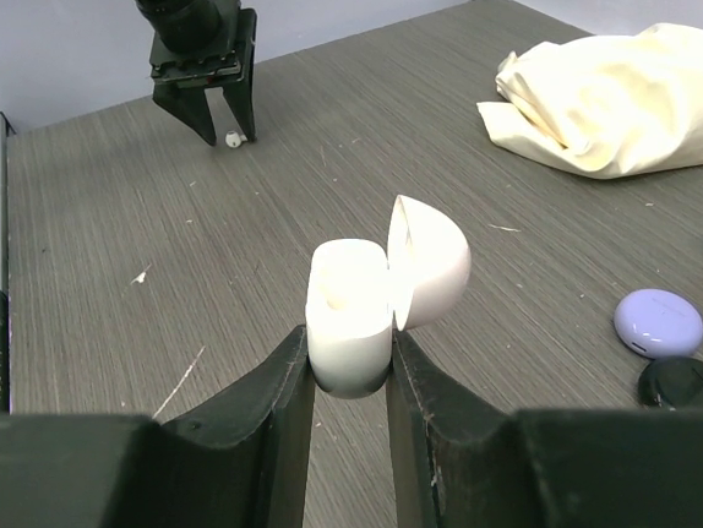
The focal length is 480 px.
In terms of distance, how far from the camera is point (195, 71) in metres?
0.421

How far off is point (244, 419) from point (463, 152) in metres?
0.424

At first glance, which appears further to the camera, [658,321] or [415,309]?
[658,321]

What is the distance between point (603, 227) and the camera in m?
0.375

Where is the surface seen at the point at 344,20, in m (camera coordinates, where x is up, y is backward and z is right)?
(0.362, -0.724, -0.010)

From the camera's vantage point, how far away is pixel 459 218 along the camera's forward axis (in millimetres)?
397

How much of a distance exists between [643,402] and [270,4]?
648mm

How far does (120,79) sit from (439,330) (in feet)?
1.822

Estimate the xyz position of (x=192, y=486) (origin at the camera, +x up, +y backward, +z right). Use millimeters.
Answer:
(-23, -48, -16)

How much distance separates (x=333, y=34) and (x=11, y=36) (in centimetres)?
40.9

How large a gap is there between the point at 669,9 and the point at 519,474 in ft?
2.302

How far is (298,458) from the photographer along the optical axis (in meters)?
0.103

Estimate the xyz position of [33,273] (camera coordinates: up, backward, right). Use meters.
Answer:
(-0.008, -0.397, -0.263)

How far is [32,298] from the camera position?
37.8cm

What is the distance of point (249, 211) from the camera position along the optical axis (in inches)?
16.81

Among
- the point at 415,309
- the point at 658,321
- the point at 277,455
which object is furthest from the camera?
the point at 658,321

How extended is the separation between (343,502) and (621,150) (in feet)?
1.138

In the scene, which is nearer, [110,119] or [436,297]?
[436,297]

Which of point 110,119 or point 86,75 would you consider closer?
point 110,119

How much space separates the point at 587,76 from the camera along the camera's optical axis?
1.399ft

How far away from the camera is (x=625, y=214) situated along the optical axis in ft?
1.255

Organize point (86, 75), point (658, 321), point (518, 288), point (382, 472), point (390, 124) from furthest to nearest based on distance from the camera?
point (86, 75)
point (390, 124)
point (518, 288)
point (658, 321)
point (382, 472)

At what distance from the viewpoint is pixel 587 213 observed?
38.8cm
